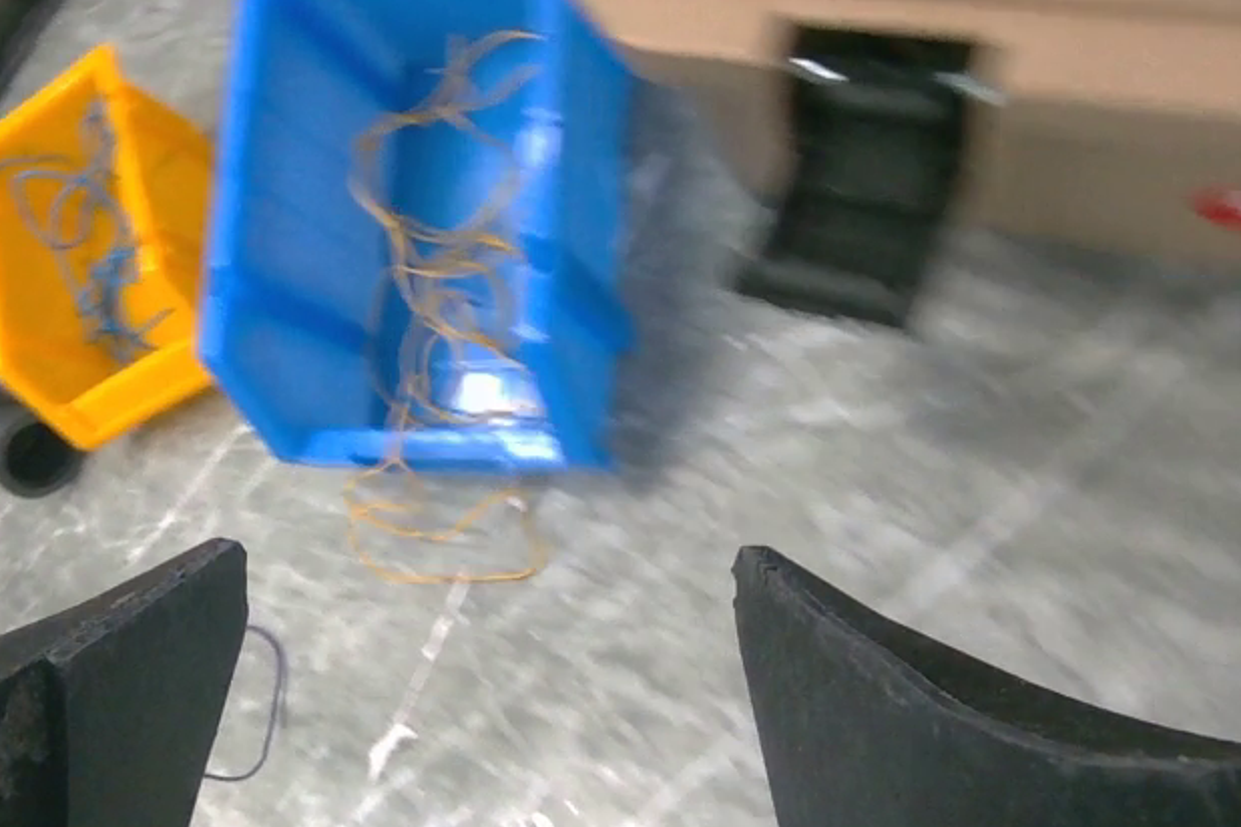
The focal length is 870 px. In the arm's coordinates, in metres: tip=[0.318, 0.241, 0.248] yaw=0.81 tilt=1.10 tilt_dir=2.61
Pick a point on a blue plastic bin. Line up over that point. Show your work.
Blue plastic bin: pixel (346, 35)
Spot straight below the gripper: (745, 589)
Offset right in the image ≈ -0.167 m
Offset up in the image ≈ 0.269 m
Image right, in the arm's axes = (cos(yaw), sin(yaw)) = (cos(0.81), sin(0.81)) = (0.689, 0.724)
Image up, in the arm's axes = (-sin(yaw), cos(yaw)) = (-0.724, 0.689)
Move = offset right × image right + offset up × image up = -0.167 × (0.689, 0.724) + 0.269 × (-0.724, 0.689) = (-0.310, 0.064) m
Target = tip + move = (0.318, 0.241) + (-0.310, 0.064) = (0.008, 0.305) m
Length of the move = √((-0.310)² + 0.064²) = 0.317 m
Lined up to begin with (within 0.02 m)? 0.317 ≥ 0.02, so no
